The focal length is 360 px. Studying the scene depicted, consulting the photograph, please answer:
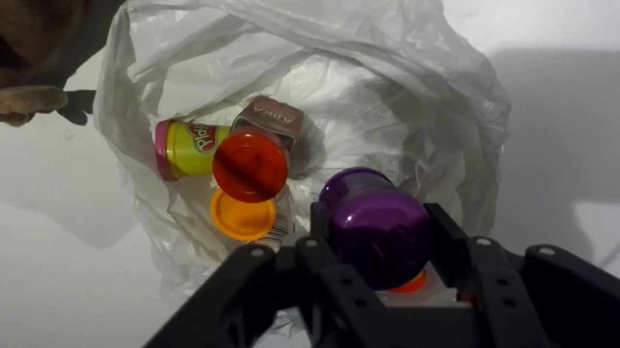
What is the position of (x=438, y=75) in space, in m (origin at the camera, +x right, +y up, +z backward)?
(0.073, 0.058, -0.203)

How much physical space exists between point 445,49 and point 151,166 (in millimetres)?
210

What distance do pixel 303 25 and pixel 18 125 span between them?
8.44 inches

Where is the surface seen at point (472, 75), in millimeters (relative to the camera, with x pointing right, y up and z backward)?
(94, 59, -208)

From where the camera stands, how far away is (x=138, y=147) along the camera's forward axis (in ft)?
0.819

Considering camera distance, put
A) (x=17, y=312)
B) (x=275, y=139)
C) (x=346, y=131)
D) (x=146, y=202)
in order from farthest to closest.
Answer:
1. (x=17, y=312)
2. (x=346, y=131)
3. (x=146, y=202)
4. (x=275, y=139)

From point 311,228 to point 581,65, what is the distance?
0.271m

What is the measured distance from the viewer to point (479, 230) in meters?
0.273

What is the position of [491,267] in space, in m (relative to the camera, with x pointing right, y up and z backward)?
(0.053, -0.027, -0.104)

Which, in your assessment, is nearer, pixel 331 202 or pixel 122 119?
pixel 331 202

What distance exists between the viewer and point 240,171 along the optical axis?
0.674 feet

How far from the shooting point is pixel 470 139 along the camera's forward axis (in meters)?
0.247

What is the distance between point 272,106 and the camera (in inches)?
10.53

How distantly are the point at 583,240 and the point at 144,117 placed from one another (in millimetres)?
400

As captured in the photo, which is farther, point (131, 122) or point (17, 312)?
point (17, 312)

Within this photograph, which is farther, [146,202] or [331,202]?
[146,202]

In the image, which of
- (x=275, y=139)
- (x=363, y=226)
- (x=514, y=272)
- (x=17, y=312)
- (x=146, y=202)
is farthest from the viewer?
(x=17, y=312)

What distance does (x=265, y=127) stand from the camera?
0.718 ft

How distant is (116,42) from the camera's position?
224 millimetres

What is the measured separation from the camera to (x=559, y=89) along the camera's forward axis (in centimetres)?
28.4

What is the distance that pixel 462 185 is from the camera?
0.272 meters

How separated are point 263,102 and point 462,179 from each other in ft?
0.530
